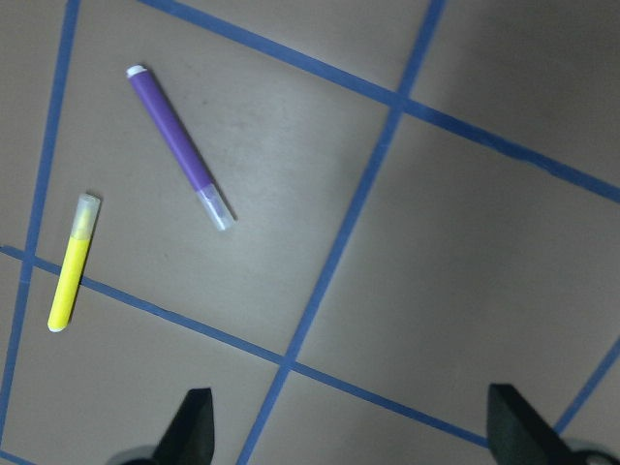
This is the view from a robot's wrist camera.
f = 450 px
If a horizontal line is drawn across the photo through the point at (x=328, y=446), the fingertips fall above it.
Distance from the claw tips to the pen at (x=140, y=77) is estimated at 11 inches.
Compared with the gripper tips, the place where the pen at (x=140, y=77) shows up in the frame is higher.
